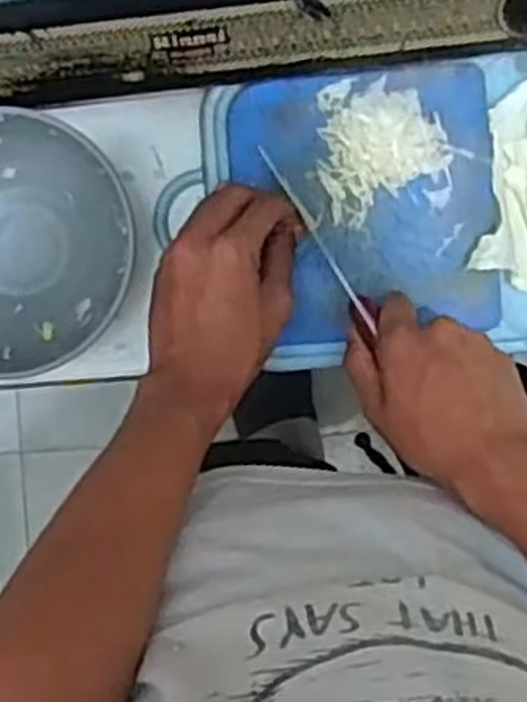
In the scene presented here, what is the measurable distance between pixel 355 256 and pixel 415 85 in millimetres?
114

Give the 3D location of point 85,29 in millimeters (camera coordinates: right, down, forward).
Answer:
(-102, -186, 559)

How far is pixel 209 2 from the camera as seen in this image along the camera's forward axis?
21.92 inches

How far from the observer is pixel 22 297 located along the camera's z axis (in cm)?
64.8

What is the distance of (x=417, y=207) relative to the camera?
637 millimetres

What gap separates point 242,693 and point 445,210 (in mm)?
351

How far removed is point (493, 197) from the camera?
2.085 ft

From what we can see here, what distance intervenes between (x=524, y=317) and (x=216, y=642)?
326 mm

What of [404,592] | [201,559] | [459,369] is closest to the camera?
[404,592]

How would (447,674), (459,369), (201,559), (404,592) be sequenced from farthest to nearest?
(459,369), (201,559), (404,592), (447,674)

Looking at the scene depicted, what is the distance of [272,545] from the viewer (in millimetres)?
504

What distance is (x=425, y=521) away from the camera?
0.51 meters

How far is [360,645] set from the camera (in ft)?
1.32

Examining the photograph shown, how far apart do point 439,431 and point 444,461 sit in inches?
0.63

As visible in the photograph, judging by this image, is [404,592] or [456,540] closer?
[404,592]

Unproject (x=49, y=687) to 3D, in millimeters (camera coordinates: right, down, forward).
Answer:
(-80, 125, 374)

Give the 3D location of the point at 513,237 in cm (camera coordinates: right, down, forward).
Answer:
(16.1, -7.4, 65.0)

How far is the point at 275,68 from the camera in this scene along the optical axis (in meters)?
0.62

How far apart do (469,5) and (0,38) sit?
27.4cm

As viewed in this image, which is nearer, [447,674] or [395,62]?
[447,674]

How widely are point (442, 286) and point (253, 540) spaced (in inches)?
8.84

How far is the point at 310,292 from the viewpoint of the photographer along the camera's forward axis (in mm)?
639
